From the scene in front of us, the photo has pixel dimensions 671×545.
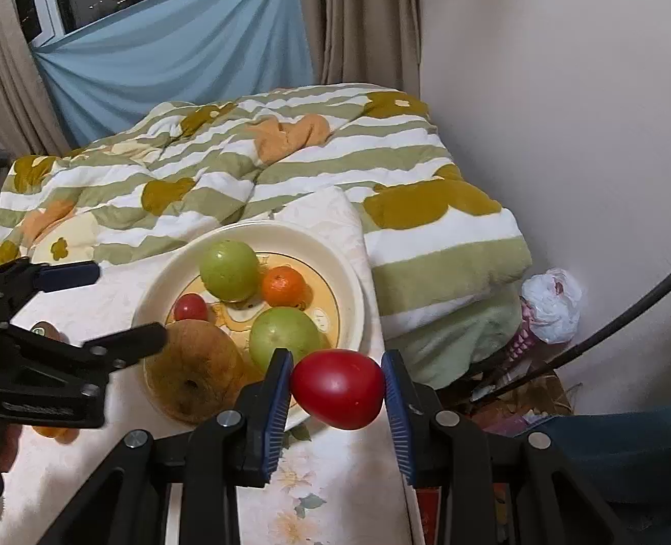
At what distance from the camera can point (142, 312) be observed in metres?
0.241

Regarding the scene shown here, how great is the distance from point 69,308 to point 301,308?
31.2 cm

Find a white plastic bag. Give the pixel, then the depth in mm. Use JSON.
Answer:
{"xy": [551, 305], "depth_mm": 526}

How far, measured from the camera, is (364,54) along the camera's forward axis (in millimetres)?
1084

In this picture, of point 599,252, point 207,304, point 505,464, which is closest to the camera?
point 505,464

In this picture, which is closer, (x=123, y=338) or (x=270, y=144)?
(x=123, y=338)

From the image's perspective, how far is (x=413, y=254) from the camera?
444mm

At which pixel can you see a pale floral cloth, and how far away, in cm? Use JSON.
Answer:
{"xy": [314, 504], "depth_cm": 17.1}

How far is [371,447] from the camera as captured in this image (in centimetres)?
18.8

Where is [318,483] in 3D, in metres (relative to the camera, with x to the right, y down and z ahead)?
(-0.012, 0.145, 0.180)

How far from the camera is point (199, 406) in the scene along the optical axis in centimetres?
17.7

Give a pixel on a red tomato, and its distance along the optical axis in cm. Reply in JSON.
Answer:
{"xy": [337, 389], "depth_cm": 9.8}

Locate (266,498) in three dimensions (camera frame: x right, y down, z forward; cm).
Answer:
(-4.9, 15.9, 17.6)

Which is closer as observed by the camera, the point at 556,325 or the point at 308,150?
the point at 556,325

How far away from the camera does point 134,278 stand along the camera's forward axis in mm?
310

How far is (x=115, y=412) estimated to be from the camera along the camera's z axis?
21.4 cm

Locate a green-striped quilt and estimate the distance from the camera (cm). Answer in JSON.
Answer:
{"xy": [283, 172], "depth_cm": 72.7}

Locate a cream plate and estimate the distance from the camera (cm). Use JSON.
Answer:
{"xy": [350, 289], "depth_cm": 24.2}

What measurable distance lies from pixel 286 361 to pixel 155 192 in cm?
72.1

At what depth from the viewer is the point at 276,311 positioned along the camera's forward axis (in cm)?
21.3

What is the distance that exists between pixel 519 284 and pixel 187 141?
106.0cm
